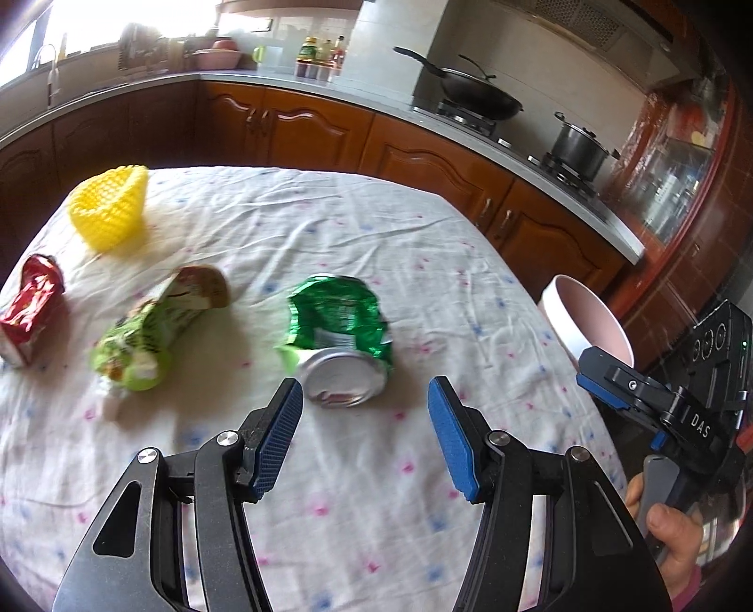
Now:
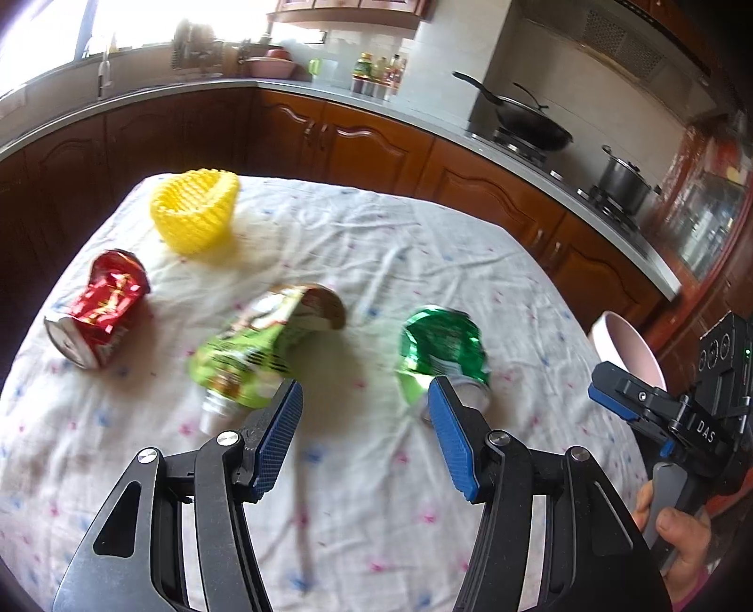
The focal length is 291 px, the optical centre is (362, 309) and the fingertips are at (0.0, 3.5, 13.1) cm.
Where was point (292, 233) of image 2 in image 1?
[201, 218]
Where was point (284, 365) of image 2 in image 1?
[155, 345]
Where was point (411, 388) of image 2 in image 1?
[291, 364]
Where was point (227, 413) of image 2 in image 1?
[114, 395]
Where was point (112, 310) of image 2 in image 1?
[32, 310]
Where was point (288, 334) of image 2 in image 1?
[173, 316]
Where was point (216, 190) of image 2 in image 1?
[125, 185]
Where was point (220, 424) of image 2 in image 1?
[110, 407]
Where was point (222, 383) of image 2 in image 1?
[109, 368]
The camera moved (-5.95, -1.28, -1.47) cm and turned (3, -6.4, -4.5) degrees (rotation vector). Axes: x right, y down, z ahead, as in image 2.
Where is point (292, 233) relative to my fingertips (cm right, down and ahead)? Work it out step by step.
In image 1: (201, 218)
Lens distortion: too large to triangulate
Depth by eye: about 31.2 cm
Right of the camera: about -7.8 cm
Down from the camera: about -8.5 cm
From the fingertips = (right, down, depth) - fingertips = (-7.8, -8.5, 31.2) - (0.0, 3.5, 13.1) = (-7.8, -12.0, 18.1) cm
Would the fingertips close on that exact spot? no
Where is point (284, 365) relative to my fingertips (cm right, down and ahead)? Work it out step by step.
In image 1: (155, 345)
Lens distortion: too large to triangulate
Depth by eye: about 16.0 cm
Right of the camera: about -4.5 cm
Down from the camera: about 3.2 cm
From the fingertips = (right, down, depth) - fingertips = (-4.5, 3.2, 16.0) - (0.0, 3.5, 13.1) = (-4.5, -0.3, 2.9) cm
Would the fingertips close on that exact spot? no
